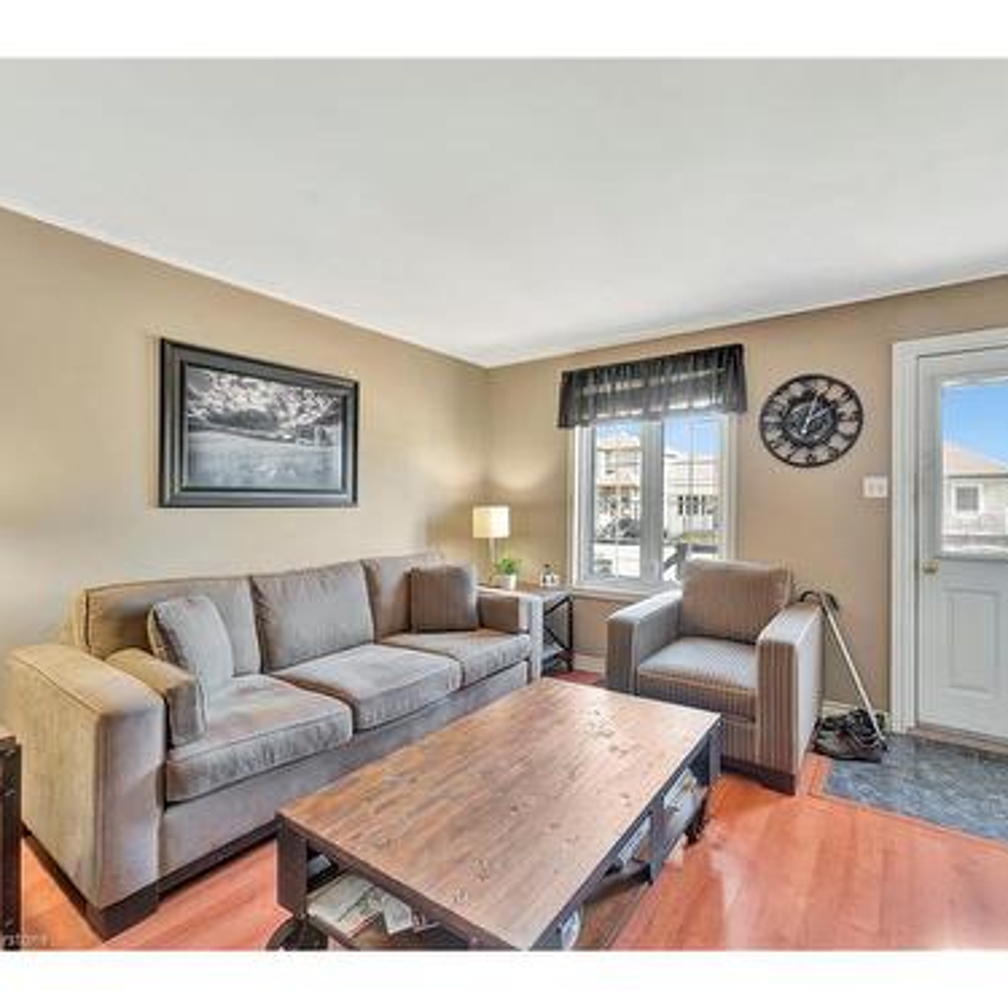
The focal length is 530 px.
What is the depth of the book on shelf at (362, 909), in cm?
119.2
